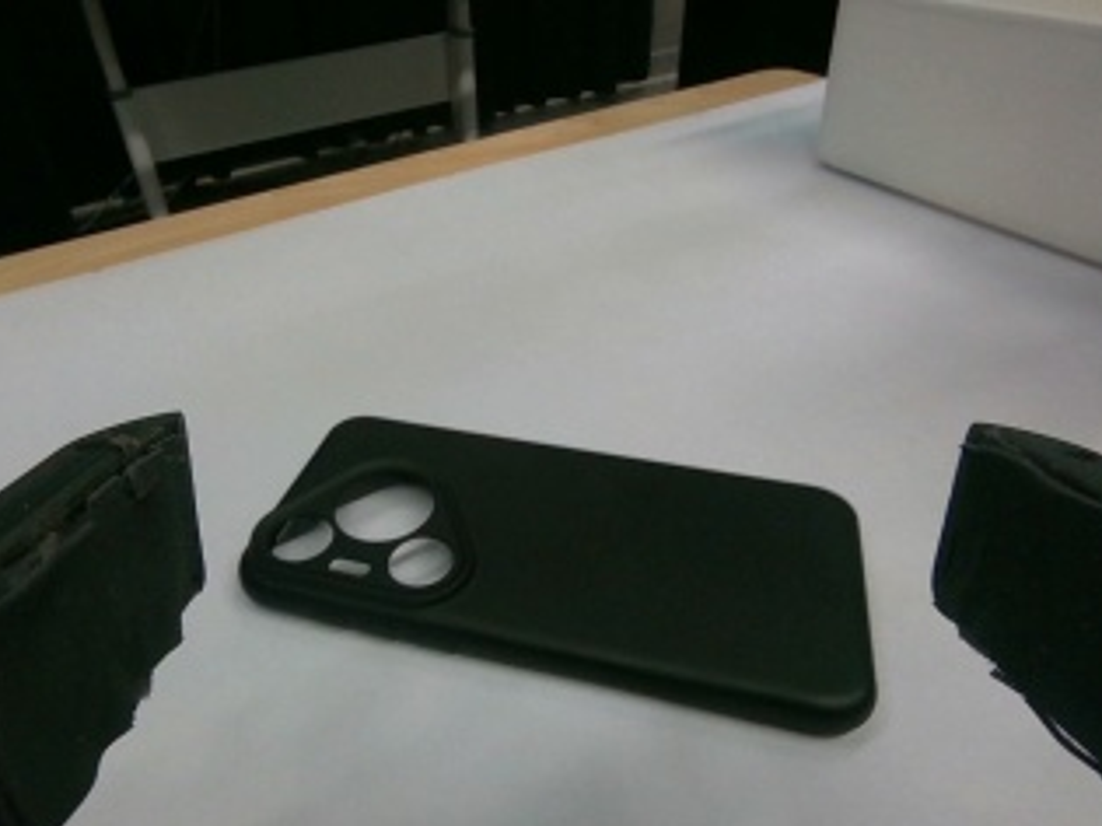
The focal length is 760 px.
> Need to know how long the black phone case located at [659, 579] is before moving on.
16.3 cm
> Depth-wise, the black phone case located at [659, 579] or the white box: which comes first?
The black phone case
